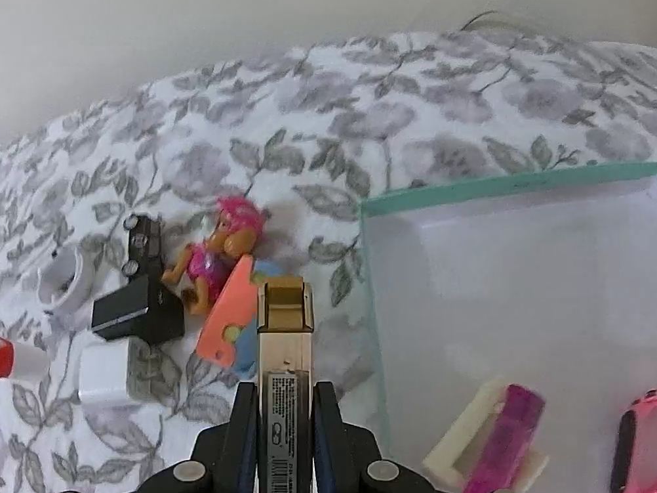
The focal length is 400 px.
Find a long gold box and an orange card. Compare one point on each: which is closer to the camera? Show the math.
Long gold box: pixel (284, 404), depth ≈ 10.8 cm
Orange card: pixel (231, 318), depth ≈ 23.1 cm
Depths: 10.8 < 23.1
Closer to the camera: long gold box
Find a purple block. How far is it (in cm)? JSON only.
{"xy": [503, 440], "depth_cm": 14.0}
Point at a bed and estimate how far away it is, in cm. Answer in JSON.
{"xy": [339, 115], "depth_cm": 31.5}
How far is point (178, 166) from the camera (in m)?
0.35
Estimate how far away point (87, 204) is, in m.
0.37
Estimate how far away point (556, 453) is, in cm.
15.5
